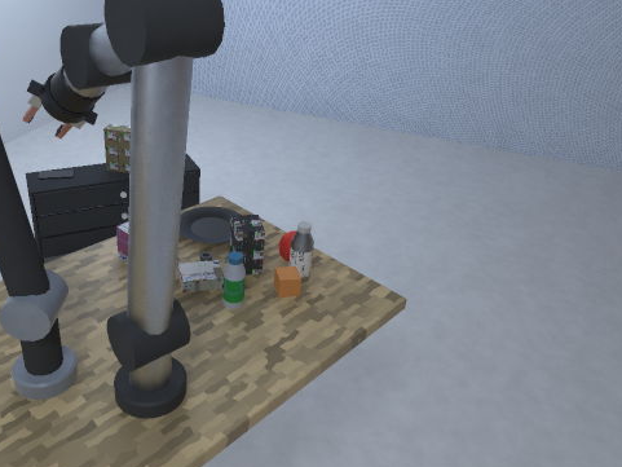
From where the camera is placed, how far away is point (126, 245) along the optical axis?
125.5cm

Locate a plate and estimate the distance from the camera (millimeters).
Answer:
(207,224), 1449 millimeters

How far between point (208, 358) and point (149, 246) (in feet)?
1.20

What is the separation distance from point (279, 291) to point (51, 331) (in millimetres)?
477

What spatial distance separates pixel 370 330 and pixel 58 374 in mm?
598

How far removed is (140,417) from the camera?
919 mm

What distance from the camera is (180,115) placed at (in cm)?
66.2

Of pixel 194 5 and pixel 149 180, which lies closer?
pixel 194 5

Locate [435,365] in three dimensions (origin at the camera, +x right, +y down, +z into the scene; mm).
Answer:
(514, 546, 2452)

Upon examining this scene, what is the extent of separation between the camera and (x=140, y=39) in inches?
22.41

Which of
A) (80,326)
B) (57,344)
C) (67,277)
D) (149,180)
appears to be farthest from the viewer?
(67,277)

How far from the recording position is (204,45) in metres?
0.62

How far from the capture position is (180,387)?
0.94 metres

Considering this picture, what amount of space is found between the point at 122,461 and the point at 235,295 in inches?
15.63

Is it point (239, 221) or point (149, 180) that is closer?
point (149, 180)

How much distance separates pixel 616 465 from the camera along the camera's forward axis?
2129 millimetres

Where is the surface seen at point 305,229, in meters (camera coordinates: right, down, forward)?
(-0.011, -0.009, 1.225)

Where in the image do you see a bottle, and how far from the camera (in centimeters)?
[234, 281], 114.7 centimeters

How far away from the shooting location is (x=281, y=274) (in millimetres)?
1224

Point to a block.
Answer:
[287, 281]

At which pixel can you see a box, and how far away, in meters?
(201,276), 1.219 meters
